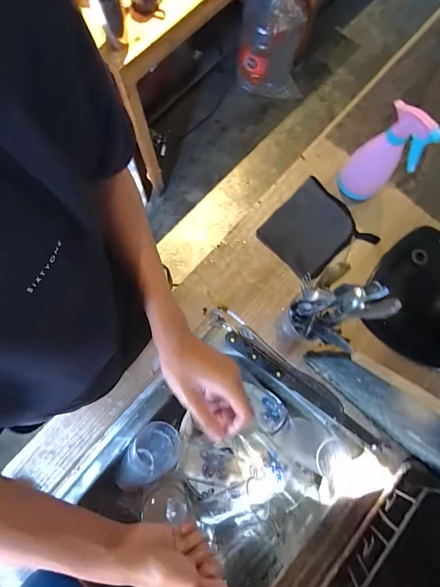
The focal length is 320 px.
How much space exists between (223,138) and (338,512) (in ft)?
5.68

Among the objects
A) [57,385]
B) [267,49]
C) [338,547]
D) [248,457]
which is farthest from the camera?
[267,49]

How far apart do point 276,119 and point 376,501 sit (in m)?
1.77

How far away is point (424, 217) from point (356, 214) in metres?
0.12

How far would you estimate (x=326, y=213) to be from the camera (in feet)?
1.97

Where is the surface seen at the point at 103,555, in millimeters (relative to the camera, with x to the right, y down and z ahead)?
(-131, 295, 362)

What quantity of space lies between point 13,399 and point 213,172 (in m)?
1.65

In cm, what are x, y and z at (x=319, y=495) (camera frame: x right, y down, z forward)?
(17.4, 35.3, 56.6)

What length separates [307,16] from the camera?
1.37 m

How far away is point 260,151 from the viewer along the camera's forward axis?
66.83 inches

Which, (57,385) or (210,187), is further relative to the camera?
(210,187)

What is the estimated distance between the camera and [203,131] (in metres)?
1.74

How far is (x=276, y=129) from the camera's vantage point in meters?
1.68

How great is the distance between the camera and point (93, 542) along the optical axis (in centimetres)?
36.7

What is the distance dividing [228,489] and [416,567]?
0.29m

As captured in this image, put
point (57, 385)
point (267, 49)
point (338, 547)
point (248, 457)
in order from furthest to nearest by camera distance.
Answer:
point (267, 49), point (248, 457), point (338, 547), point (57, 385)

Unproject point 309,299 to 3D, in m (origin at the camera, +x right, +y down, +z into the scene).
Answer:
(0.124, 0.008, 0.442)

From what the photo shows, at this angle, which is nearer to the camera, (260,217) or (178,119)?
(260,217)

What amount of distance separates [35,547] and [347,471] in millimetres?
453

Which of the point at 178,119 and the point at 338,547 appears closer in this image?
the point at 338,547

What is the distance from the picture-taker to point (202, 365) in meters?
0.39

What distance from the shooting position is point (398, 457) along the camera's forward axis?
529 mm

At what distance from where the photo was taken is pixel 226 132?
5.747 ft
